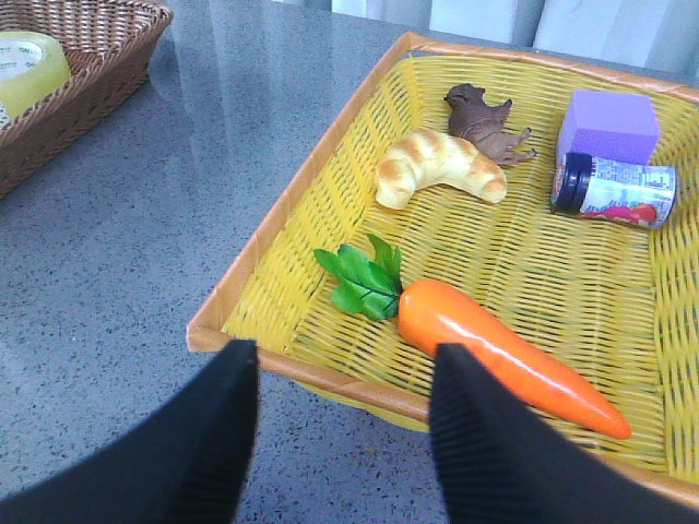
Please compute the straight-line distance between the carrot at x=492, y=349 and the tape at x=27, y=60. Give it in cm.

47.8 centimetres

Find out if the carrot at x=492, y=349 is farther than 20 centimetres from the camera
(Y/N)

Y

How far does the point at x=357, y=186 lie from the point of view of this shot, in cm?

Estimated at 40.9 centimetres.

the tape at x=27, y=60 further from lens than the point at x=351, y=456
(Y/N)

Y

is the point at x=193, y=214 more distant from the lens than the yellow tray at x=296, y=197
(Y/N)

Y

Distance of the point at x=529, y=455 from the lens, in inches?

I'd estimate 2.9 inches.

